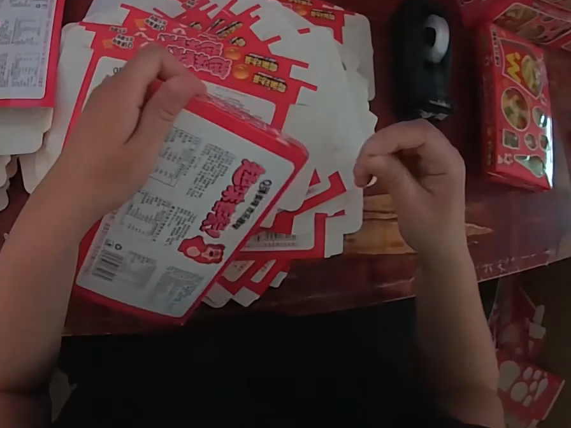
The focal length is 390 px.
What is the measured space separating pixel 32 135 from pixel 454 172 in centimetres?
38.7

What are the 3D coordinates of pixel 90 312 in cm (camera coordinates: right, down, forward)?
(-21.5, 11.3, 39.0)

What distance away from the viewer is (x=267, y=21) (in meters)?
0.353

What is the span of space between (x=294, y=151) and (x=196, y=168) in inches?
2.76

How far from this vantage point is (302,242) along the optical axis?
0.398m

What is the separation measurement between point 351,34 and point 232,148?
287 mm

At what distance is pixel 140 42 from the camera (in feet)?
1.119

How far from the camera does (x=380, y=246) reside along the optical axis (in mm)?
449

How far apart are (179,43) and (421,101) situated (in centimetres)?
27.3

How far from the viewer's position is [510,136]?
17.29 inches

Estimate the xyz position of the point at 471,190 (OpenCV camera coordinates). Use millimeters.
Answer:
(275, -33, 528)

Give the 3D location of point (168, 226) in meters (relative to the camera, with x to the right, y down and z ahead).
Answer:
(-0.088, 0.010, 0.286)

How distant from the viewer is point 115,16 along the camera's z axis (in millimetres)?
344

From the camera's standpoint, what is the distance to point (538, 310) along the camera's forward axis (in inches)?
37.06

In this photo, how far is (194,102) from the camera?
0.236m

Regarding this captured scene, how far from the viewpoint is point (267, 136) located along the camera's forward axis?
264 mm
